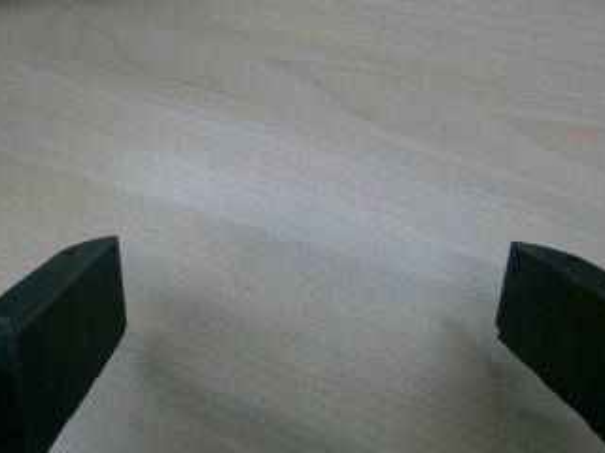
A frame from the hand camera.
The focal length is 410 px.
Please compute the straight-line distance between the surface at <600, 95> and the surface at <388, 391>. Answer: I'd say 5.3 inches.
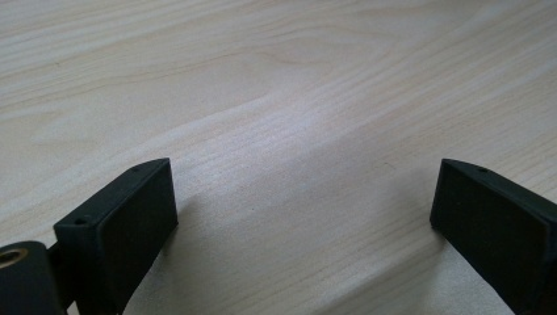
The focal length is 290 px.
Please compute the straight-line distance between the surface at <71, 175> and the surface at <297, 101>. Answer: I'd say 3.9 inches.
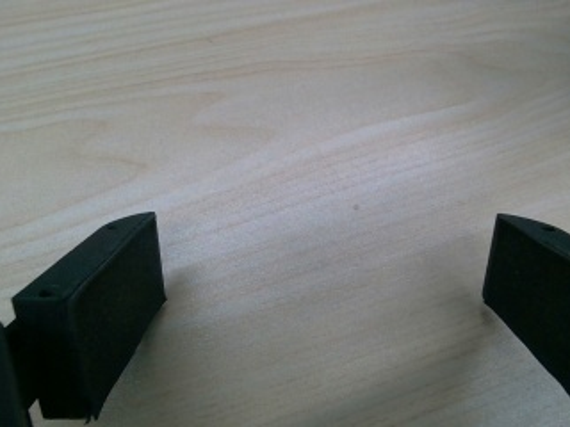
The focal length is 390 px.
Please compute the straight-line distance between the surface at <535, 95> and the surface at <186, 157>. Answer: I'd say 6.1 inches.
